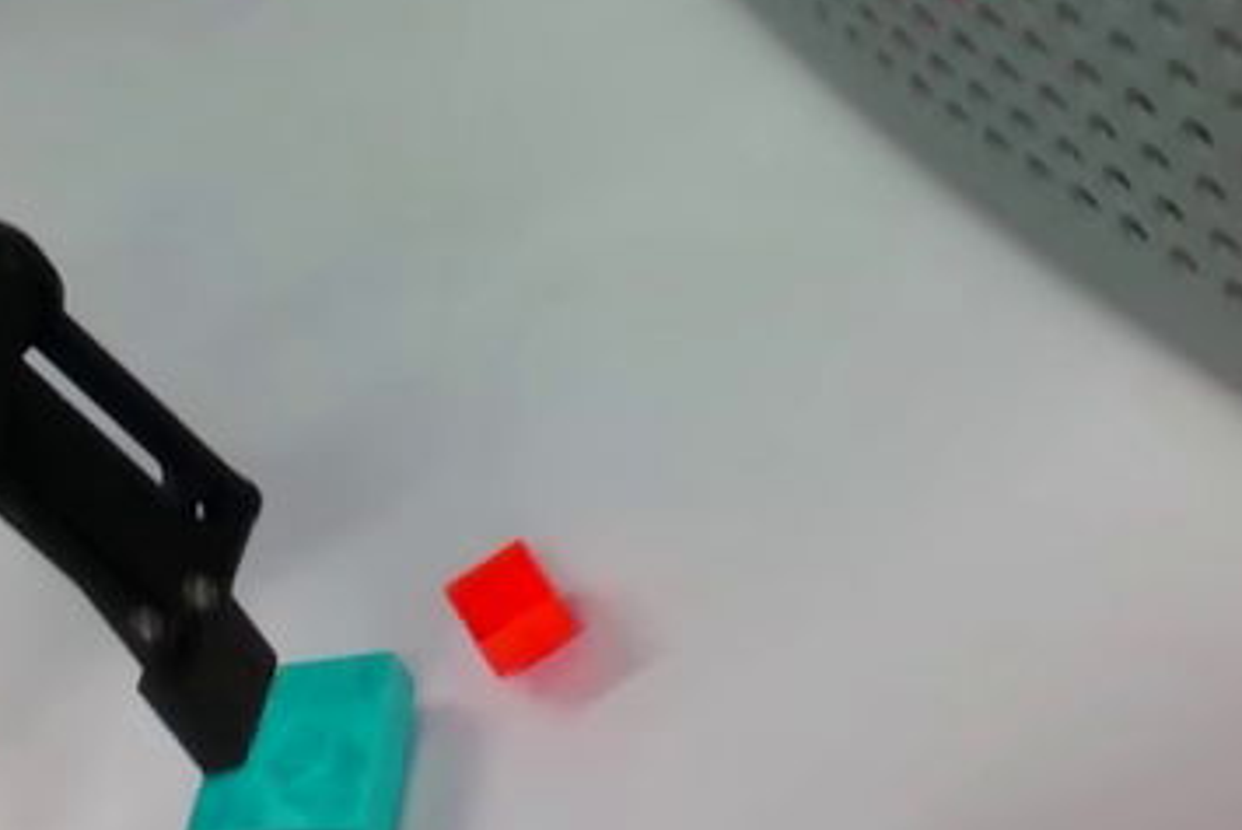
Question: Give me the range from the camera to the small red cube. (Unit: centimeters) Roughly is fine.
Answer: Close to 34 centimetres.

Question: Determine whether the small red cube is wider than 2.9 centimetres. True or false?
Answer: false

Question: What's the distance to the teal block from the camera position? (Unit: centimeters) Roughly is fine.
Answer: 33 centimetres or so.

